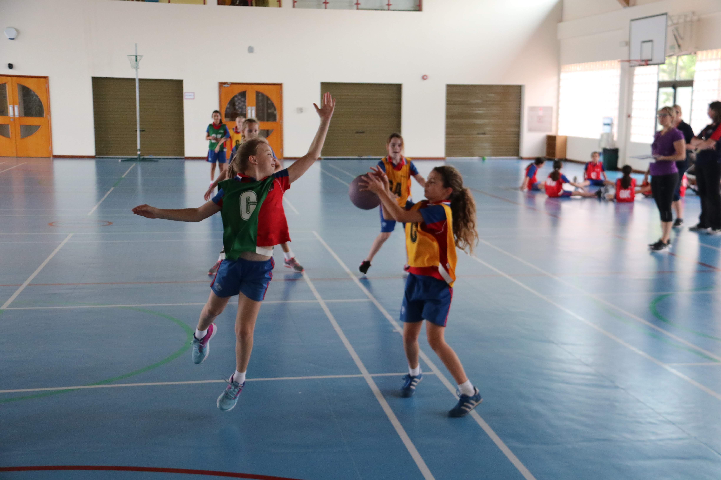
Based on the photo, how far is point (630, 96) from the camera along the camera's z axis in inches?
819

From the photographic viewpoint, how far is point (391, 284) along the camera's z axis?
691 centimetres

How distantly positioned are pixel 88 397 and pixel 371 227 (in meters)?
6.70

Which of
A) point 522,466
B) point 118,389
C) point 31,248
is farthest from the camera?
point 31,248

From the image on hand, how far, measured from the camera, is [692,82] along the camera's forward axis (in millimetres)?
17797

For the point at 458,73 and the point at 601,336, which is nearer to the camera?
the point at 601,336

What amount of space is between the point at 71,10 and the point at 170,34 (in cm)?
325

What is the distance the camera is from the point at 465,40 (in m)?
24.5

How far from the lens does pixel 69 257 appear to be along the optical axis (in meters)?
7.90

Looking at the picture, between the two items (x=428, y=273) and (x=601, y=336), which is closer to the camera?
(x=428, y=273)

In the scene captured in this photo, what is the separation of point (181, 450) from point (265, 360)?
137cm

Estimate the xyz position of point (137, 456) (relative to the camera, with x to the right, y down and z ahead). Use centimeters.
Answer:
(-108, 105, 329)

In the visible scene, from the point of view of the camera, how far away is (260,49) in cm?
2342

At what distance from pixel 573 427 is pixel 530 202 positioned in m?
10.2

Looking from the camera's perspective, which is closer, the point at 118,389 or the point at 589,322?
the point at 118,389

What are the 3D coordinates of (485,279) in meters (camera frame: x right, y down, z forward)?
(1.33, 0.41, 7.19)

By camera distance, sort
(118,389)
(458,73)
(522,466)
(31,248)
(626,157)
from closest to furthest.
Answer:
1. (522,466)
2. (118,389)
3. (31,248)
4. (626,157)
5. (458,73)

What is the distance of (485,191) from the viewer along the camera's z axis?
1520 cm

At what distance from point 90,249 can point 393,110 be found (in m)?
18.0

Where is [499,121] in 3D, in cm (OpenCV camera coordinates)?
(529, -452, 2580)

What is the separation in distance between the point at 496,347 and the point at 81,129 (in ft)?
70.9

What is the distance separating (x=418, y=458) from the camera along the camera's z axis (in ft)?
10.9

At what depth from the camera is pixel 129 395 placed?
4047 mm
